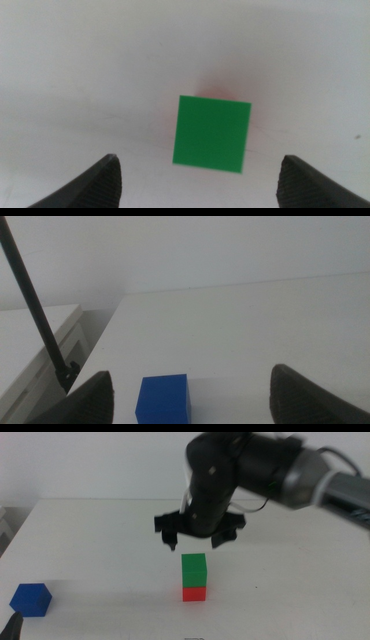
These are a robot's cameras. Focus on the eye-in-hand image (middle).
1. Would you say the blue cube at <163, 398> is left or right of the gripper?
left
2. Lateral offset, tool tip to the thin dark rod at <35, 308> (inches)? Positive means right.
-9.9
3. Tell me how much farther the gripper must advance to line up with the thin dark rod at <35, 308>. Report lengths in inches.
12.4
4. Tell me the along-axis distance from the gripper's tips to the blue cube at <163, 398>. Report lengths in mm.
124
